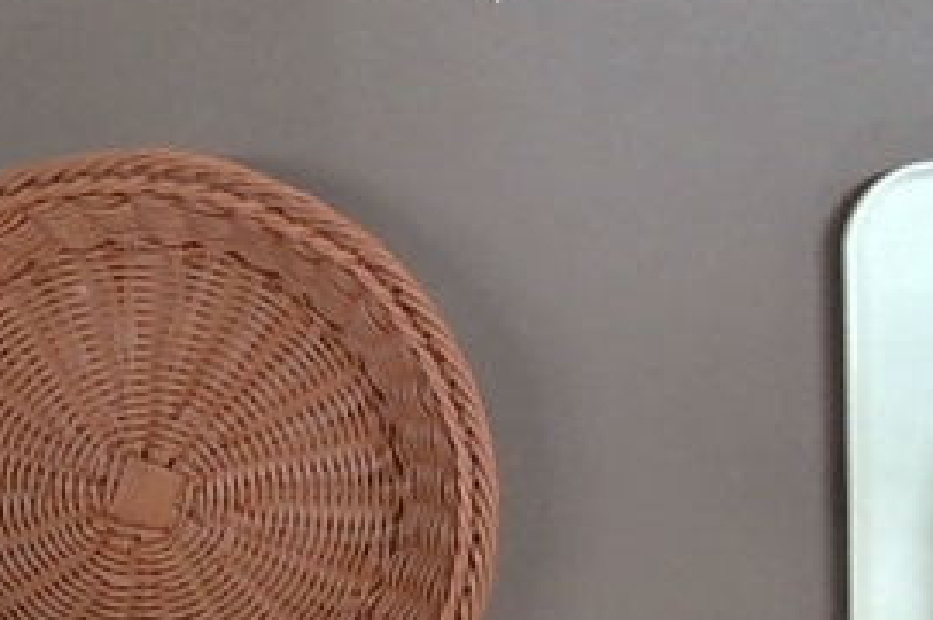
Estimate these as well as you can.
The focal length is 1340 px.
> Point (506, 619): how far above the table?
~0.0 cm
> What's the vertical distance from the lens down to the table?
~58.1 cm
